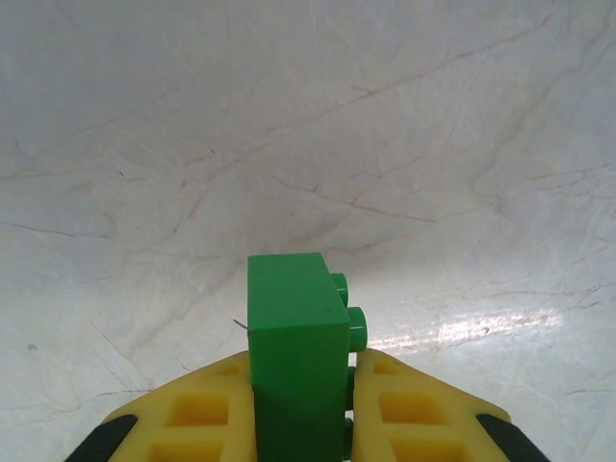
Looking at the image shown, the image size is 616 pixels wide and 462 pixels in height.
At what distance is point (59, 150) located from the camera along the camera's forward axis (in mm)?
145

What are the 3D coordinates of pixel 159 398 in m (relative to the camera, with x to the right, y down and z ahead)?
(-0.026, 0.030, 0.067)

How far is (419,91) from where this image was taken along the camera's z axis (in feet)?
0.429

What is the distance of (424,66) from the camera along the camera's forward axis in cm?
12.9

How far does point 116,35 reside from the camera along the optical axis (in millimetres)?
136

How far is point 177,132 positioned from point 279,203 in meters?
0.046

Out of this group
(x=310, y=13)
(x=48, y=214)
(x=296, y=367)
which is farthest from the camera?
(x=48, y=214)

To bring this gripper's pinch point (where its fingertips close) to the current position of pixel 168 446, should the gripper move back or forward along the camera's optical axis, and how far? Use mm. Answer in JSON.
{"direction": "back", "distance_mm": 38}

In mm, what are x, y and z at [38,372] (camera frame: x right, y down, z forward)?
(-115, 61, 163)

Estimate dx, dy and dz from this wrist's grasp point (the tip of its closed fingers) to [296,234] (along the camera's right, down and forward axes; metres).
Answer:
(-0.003, -0.034, 0.050)

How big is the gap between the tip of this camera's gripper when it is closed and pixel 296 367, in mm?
25

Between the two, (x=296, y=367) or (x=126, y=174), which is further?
(x=126, y=174)

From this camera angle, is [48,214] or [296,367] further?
[48,214]

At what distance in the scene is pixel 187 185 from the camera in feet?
0.470

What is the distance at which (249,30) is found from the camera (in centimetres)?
13.2

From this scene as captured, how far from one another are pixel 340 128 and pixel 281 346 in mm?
90

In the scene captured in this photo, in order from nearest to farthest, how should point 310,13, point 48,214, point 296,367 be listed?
point 296,367 → point 310,13 → point 48,214

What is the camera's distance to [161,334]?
0.155 m

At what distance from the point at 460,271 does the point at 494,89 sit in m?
0.065

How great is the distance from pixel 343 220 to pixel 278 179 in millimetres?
28

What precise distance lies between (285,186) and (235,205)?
0.020 metres

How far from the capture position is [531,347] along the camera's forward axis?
14.3 centimetres

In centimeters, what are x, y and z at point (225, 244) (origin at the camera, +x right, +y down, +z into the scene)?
(-3.0, 0.5, 14.6)

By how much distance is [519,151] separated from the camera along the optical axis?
0.431 feet

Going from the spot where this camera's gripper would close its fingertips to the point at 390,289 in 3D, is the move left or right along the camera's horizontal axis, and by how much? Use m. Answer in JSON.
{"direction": "right", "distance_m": 0.032}

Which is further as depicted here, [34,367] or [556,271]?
[34,367]
